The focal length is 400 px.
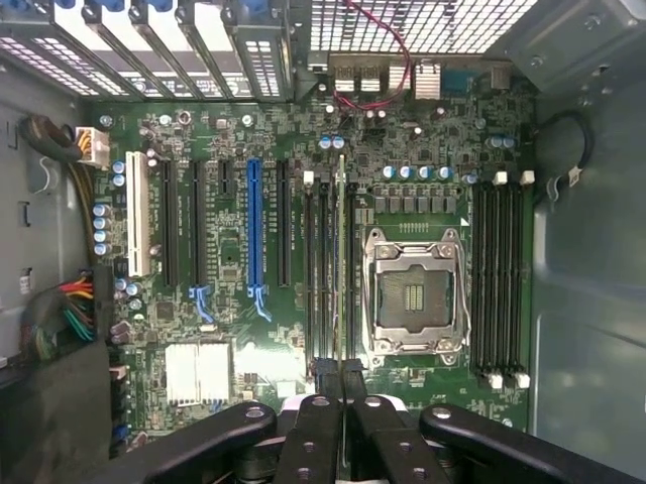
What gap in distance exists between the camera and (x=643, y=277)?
0.645ft

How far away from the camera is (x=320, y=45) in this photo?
244 millimetres

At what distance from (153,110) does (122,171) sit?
0.164ft

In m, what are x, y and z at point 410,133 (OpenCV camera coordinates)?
(0.065, -0.083, 0.293)

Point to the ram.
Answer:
(342, 262)

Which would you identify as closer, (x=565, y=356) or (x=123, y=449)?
(x=565, y=356)

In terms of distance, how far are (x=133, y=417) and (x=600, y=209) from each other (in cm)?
34.5

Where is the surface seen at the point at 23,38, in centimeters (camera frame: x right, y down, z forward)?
(-14.4, -10.0, 19.0)

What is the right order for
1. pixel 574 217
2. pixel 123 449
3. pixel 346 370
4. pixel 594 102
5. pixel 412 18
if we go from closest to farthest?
pixel 346 370 → pixel 412 18 → pixel 594 102 → pixel 574 217 → pixel 123 449

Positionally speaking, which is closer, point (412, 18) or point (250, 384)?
point (412, 18)

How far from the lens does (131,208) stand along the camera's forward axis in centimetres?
27.3

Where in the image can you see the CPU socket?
[414,292]

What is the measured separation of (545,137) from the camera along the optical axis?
0.935ft

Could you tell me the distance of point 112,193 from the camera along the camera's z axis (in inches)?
11.19

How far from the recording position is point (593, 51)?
0.647 ft

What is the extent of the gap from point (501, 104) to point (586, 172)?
0.09 metres

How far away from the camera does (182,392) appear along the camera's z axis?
28.4cm

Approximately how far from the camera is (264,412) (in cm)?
10.0

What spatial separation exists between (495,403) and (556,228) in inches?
5.56
